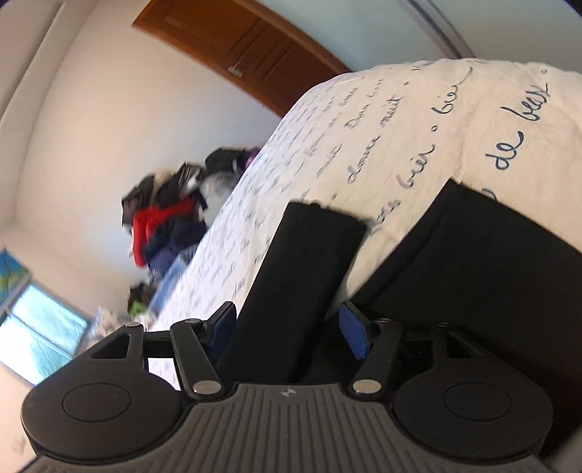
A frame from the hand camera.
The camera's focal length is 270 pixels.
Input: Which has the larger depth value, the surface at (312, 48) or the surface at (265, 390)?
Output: the surface at (312, 48)
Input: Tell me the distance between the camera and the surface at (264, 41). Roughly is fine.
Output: 182 centimeters
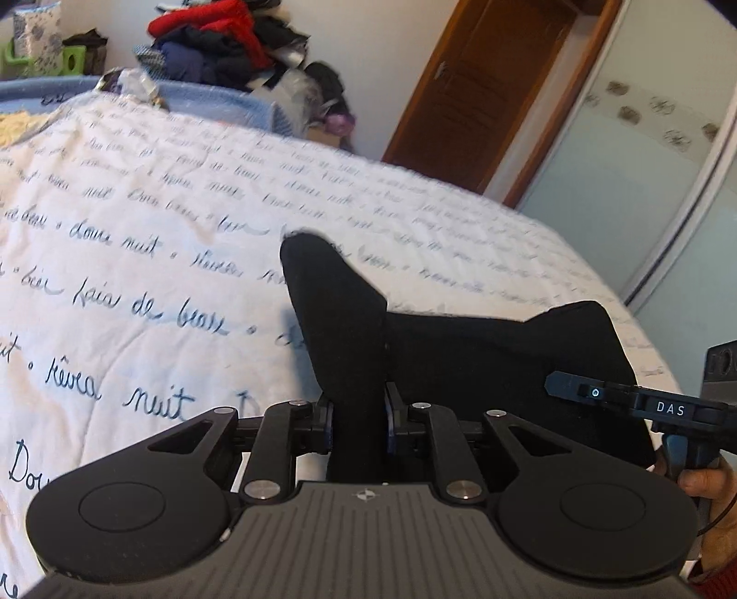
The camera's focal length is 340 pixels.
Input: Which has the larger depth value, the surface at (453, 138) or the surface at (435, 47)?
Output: the surface at (453, 138)
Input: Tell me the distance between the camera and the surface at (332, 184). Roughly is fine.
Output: 46 centimeters
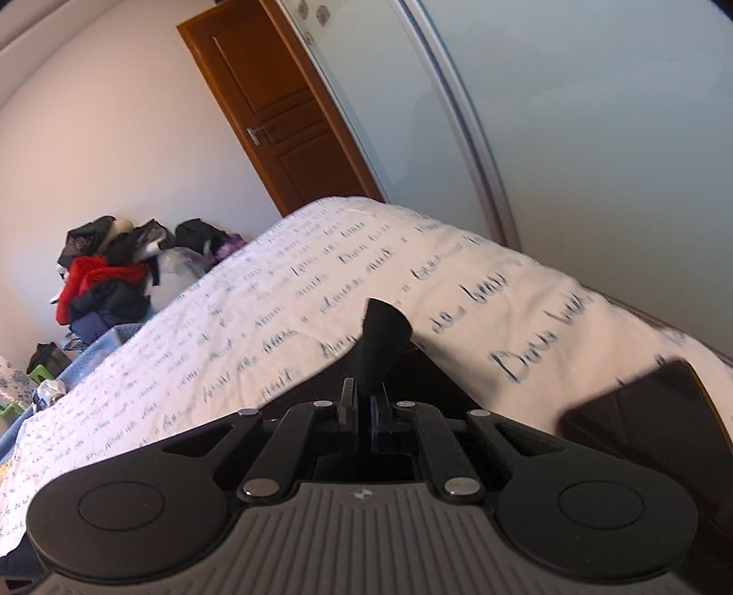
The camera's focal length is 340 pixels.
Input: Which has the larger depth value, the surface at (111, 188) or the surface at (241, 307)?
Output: the surface at (111, 188)
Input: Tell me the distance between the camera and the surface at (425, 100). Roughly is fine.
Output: 75 centimeters
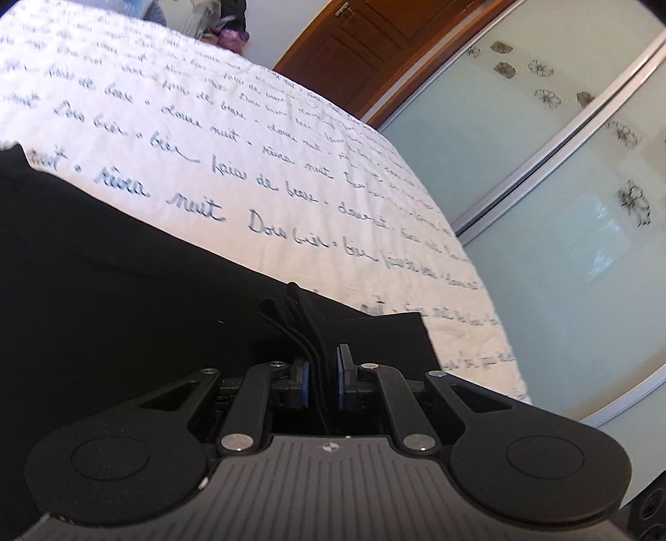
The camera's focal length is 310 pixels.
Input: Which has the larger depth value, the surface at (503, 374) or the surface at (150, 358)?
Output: the surface at (503, 374)
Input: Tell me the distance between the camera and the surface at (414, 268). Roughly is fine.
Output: 38 centimeters
